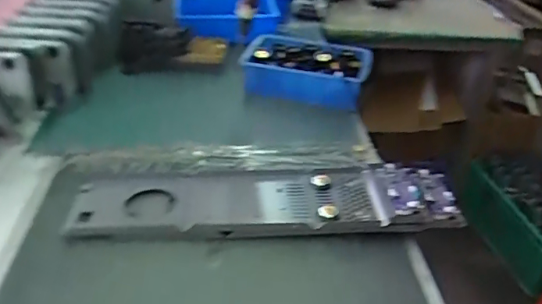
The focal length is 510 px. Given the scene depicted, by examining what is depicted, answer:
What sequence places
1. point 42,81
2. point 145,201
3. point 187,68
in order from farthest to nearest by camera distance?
1. point 187,68
2. point 42,81
3. point 145,201

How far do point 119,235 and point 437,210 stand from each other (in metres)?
0.50

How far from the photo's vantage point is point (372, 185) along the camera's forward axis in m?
0.87

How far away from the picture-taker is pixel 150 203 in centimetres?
84.8

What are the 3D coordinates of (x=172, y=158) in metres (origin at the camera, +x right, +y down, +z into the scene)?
(-0.189, 0.013, 0.973)

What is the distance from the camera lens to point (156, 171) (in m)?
0.93

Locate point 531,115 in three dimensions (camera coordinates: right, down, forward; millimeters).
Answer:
(1012, -141, 1973)

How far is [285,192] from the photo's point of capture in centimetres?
86.4

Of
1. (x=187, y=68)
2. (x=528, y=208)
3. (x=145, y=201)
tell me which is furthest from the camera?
(x=528, y=208)

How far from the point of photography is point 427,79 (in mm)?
1711

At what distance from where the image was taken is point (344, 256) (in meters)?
0.77

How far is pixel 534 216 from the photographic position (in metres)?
1.68

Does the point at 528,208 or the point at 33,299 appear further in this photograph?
the point at 528,208

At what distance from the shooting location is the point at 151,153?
99.1 centimetres

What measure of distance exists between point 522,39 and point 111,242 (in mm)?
2051

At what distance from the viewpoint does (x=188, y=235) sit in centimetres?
77.5

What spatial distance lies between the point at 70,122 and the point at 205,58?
415 millimetres

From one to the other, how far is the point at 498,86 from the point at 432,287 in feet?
4.44

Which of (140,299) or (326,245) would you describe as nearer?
(140,299)

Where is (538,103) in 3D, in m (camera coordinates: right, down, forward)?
(1.085, -0.198, 2.059)

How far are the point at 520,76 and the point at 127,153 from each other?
5.432 ft

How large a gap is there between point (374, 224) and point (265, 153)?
288 mm
